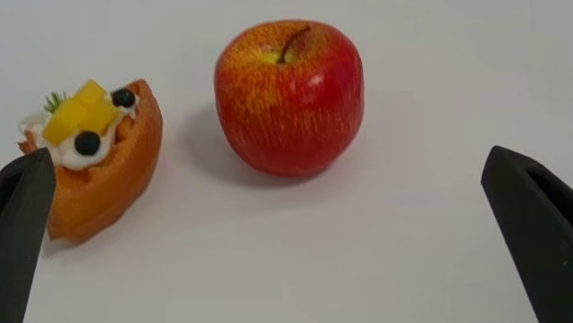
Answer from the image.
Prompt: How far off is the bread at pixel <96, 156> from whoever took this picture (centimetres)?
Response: 29.0 cm.

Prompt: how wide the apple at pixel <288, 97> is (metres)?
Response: 0.074 m.

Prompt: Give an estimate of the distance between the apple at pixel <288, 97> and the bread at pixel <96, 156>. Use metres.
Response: 0.100 m.

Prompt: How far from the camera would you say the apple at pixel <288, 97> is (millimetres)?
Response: 272 mm.

